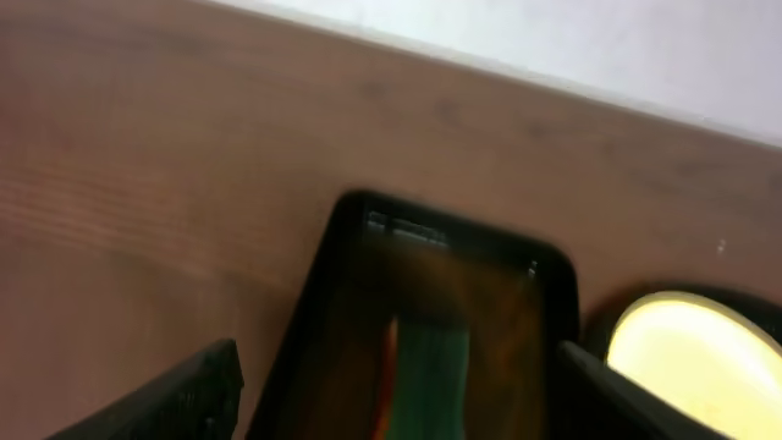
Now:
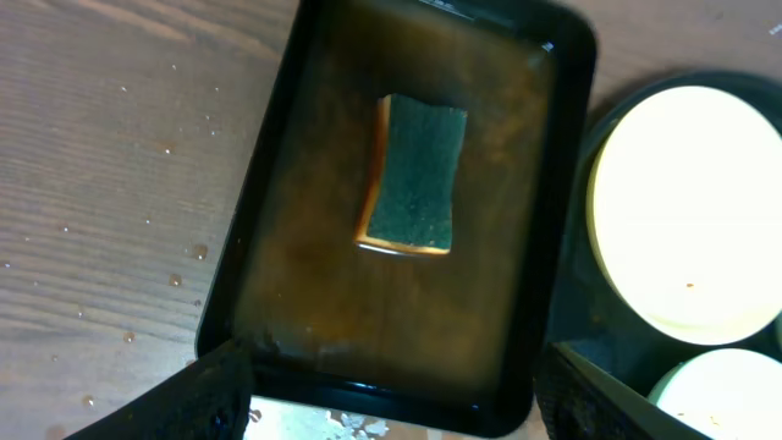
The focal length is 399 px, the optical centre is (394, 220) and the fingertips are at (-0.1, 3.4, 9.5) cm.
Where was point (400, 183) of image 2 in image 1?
[410, 409]
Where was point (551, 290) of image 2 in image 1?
out of view
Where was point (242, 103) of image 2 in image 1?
[258, 331]
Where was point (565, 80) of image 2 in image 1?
[551, 298]
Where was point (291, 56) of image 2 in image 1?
[308, 290]
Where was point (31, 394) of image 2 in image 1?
out of view
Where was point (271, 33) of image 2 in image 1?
[290, 271]
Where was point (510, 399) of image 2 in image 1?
out of view
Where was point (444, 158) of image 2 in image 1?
[451, 381]
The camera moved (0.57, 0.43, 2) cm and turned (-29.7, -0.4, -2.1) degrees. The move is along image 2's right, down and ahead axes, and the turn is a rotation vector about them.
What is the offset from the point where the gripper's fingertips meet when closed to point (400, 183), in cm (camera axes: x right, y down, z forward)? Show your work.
Same point in image 1: (410, 409)
Lens distortion: small
With the camera's turn undone = (410, 409) rotated by (29.7, 0.4, 2.1) degrees = (409, 190)
Shift in x = 409 - 400 = 9 px, too small to triangulate
Depth by eye ~ 23.0 cm
Right of the camera = (x - centre x) * depth / focal length = (400 - 394) * 23.0 / 399 = 0.3 cm
Down from the camera = (y - centre y) * depth / focal length = (183 - 220) * 23.0 / 399 = -2.1 cm
Offset = (right, down, depth) - fingertips = (0.3, -2.1, 23.0) - (-0.1, 3.4, 9.5) = (0.4, -5.5, 13.5) cm
Is that point where the fingertips would close? no
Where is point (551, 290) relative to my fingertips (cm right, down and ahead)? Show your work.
Same point in image 1: out of view, so can't triangulate
Depth by eye ~ 23.7 cm
Right of the camera = (x - centre x) * depth / focal length = (551 - 394) * 23.7 / 399 = 9.3 cm
Down from the camera = (y - centre y) * depth / focal length = (290 - 220) * 23.7 / 399 = 4.2 cm
Offset = (right, down, depth) - fingertips = (9.3, 4.2, 23.7) - (-0.1, 3.4, 9.5) = (9.4, 0.8, 14.2) cm
Is that point where the fingertips would close? no
